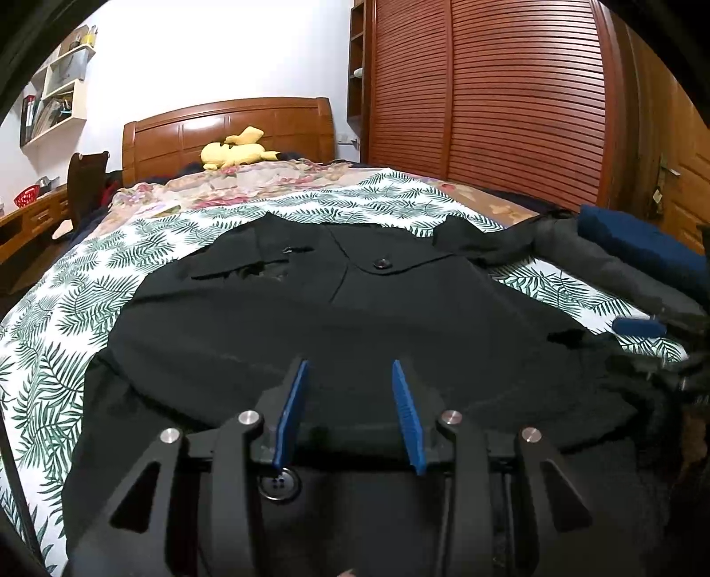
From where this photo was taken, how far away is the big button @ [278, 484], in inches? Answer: Approx. 4.6 inches.
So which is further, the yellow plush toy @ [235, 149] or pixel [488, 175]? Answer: The yellow plush toy @ [235, 149].
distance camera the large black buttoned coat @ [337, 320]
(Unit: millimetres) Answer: Approx. 252 millimetres.
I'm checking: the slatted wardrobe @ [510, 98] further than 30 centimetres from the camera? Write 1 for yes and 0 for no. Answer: 1
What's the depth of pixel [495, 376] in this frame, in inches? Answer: Approx. 6.9 inches.
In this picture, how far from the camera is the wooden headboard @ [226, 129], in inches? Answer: Approx. 53.1 inches.
